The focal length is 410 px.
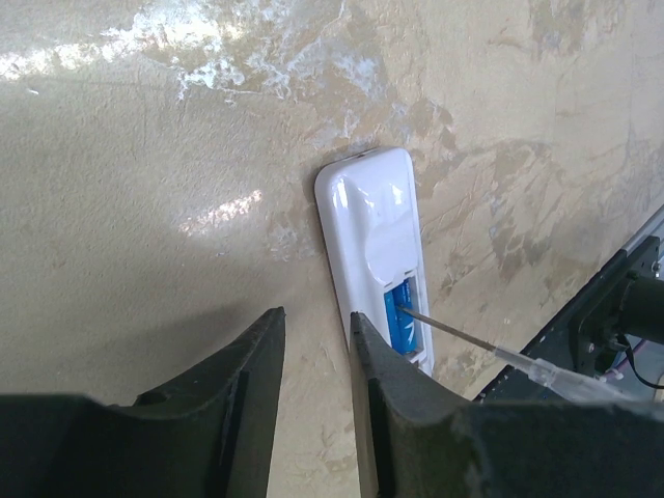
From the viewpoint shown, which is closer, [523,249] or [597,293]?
[523,249]

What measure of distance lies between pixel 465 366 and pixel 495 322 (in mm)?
41

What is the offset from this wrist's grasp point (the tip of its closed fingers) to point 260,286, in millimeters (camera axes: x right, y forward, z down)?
(-24, 17, -10)

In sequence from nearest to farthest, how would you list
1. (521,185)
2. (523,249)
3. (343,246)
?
(343,246), (521,185), (523,249)

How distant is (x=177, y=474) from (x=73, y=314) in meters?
0.095

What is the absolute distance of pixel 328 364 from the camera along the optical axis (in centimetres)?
19.9

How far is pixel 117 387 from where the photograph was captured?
5.47 inches

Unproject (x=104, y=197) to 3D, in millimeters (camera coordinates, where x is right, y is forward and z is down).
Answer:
(-72, 124, -17)

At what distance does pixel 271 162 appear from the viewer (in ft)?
0.512

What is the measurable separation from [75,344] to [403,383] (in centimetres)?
10.8

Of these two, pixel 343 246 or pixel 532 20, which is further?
pixel 532 20

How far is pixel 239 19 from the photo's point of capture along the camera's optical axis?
0.449 ft

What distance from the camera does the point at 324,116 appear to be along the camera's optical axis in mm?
166

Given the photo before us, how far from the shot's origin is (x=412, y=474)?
0.050 meters

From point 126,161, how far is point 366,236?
0.092 m

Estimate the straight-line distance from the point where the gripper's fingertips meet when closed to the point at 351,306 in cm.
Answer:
3.1

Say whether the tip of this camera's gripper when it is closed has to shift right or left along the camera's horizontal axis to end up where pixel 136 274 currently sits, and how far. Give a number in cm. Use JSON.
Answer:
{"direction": "left", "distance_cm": 6.0}

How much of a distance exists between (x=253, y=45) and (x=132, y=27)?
1.55 inches

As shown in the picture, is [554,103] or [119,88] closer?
[119,88]

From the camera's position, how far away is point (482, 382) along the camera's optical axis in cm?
30.3

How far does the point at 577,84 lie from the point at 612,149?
0.101 metres

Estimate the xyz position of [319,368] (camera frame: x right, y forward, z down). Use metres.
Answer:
(-0.010, 0.196, 0.056)

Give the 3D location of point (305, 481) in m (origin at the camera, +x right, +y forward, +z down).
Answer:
(-0.017, 0.208, 0.119)

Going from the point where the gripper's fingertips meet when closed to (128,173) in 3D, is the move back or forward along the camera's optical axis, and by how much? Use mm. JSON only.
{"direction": "back", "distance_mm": 22}

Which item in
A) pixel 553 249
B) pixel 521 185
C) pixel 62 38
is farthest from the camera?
pixel 553 249

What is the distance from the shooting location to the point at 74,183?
11.8cm

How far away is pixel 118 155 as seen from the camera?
4.87 inches
